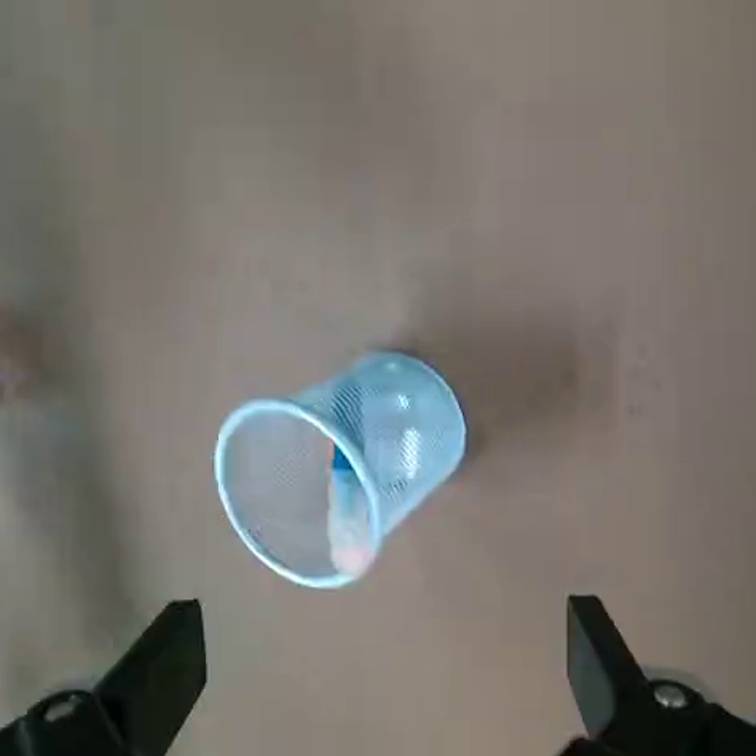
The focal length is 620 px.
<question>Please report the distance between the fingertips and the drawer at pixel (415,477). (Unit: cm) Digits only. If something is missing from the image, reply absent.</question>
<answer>absent</answer>
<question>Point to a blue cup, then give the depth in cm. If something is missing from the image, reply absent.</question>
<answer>(340,469), 26.4 centimetres</answer>
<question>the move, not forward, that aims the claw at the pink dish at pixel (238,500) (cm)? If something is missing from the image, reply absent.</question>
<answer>absent</answer>
